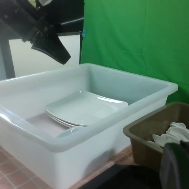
Q: From the camera's point of view, is point (113,163) or point (50,99) farther away? Reply in plain English.
A: Point (50,99) is the farther one.
Q: Can you estimate how far point (50,99) is from the olive tub @ (181,113)? Reply in plain English.
A: Looks like 45.7 cm.
Q: What's the range from the camera to the olive tub @ (181,113)? Reply in plain English.
A: 73.2 cm, roughly.
Q: Which has more distance from the camera: point (144,30) or point (116,164)? Reply in plain English.
A: Point (144,30) sits farther back.
Q: What's the distance to point (146,28) from the camera position? Reply in plain English.
A: It's 79.2 cm away.
Q: Can you tell how far point (161,11) is from the camera? Reply in plain English.
A: Somewhere near 73.9 cm.
Q: What is the distance between the camera and point (10,104)? Reply in plain English.
A: Approximately 76.0 cm.
